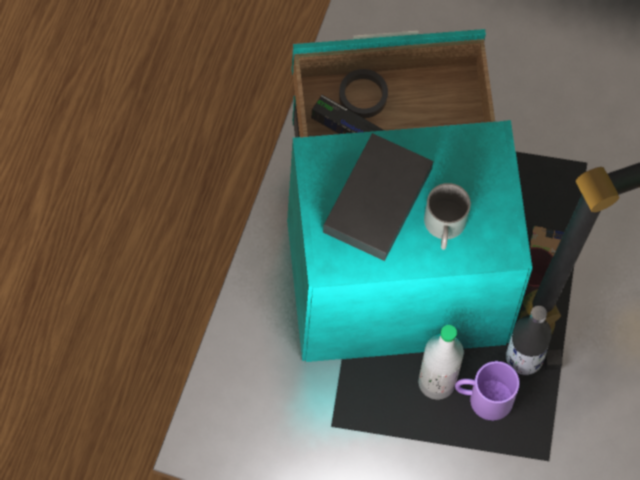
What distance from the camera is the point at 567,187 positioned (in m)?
5.76

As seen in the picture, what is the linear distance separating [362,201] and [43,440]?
4.573 feet

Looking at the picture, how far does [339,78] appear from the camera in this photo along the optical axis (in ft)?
18.06

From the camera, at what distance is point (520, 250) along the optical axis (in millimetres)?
5236

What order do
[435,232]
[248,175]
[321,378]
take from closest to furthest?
[435,232] < [321,378] < [248,175]

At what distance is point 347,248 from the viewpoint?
17.141ft

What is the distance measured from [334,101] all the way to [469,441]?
741mm

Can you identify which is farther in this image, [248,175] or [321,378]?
[248,175]

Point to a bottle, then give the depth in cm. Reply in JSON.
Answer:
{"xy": [529, 344], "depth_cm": 541.1}

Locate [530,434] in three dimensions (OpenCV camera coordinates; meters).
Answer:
(0.427, 0.395, 5.554)

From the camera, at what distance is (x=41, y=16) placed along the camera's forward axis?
668.0cm

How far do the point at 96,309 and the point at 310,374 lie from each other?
3.180 feet

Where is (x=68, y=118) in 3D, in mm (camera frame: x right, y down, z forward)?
(-605, -292, 6583)

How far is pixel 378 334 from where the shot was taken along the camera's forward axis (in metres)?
5.48

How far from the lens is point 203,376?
5576 mm

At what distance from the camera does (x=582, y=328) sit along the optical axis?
18.517 ft

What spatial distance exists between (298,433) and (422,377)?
0.905 ft

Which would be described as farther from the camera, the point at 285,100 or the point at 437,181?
the point at 285,100
